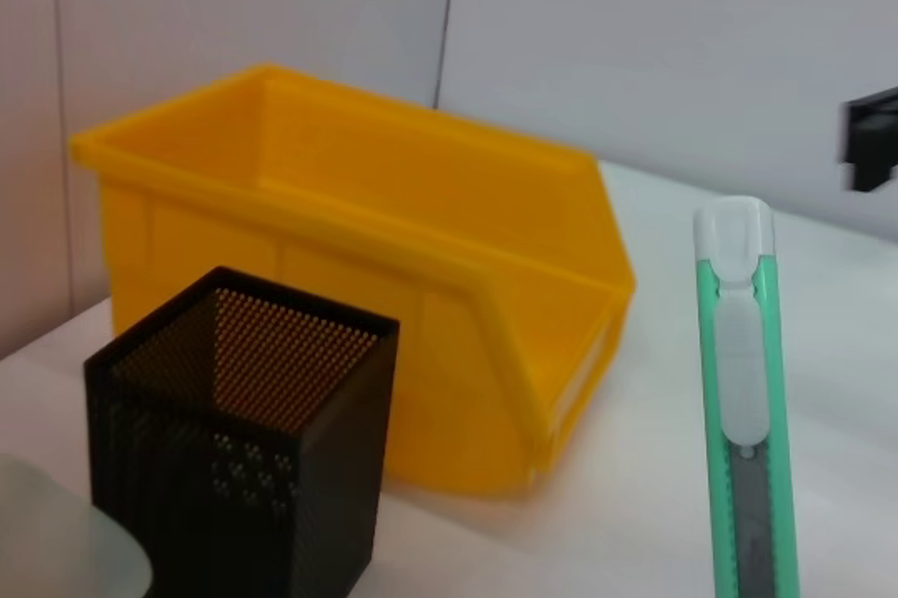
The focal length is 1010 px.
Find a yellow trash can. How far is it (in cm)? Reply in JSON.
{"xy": [367, 282], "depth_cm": 39.1}
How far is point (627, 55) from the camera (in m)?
0.79
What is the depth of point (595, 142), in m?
0.83
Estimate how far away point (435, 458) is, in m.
0.43
